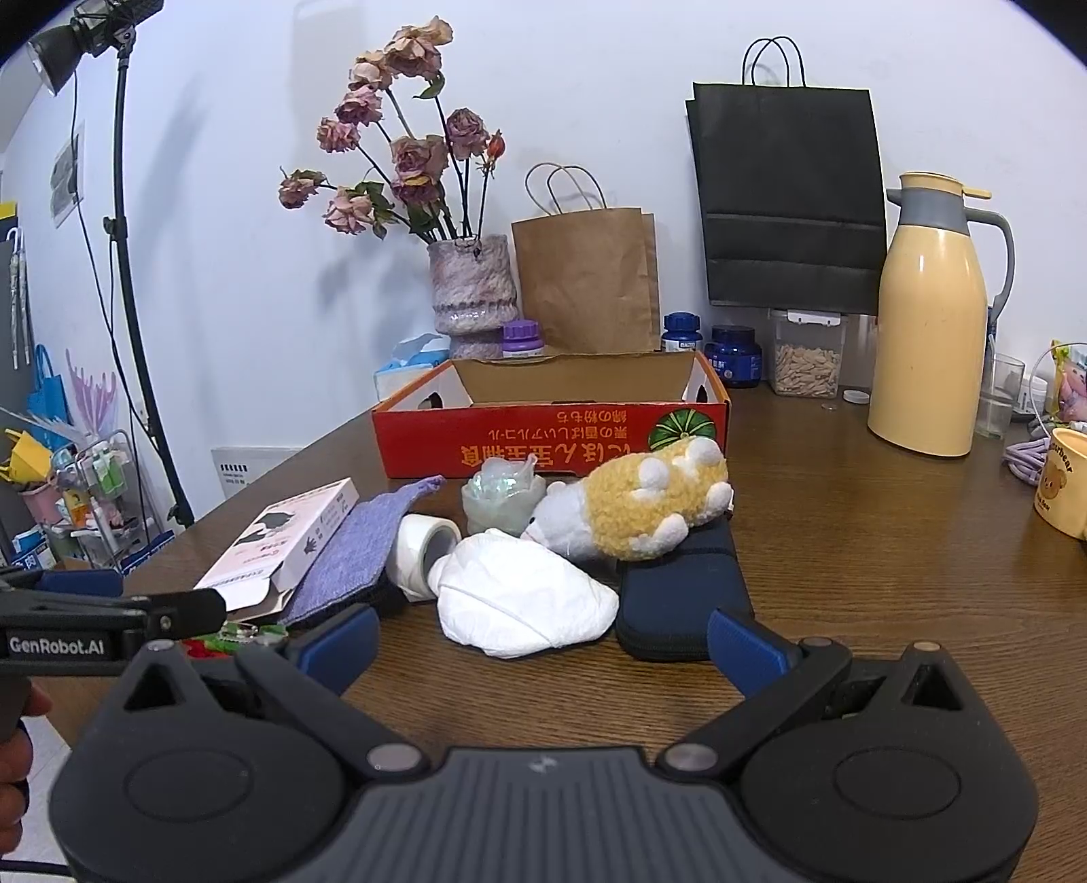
Prompt: Is the tissue box @ (273, 553) a place that the small bottle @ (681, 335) reaches by moving closer to the camera or farther from the camera?
Response: closer

Prompt: From what you can see, is the plush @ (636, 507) too wide to fit between fingers opened to 34 mm? Return a boolean.
Response: true

Prompt: To end up at the small bottle, should the tissue box @ (273, 553) be nudged left or right?
Response: right

Prompt: To get to the plush in this view, which way must the tissue box @ (273, 553) slide, left or right?
Response: right

Prompt: Seen from the wrist camera, is moving the paper bag @ (586, 267) toward the tissue box @ (273, 553) a move to the right or to the left?
Response: left

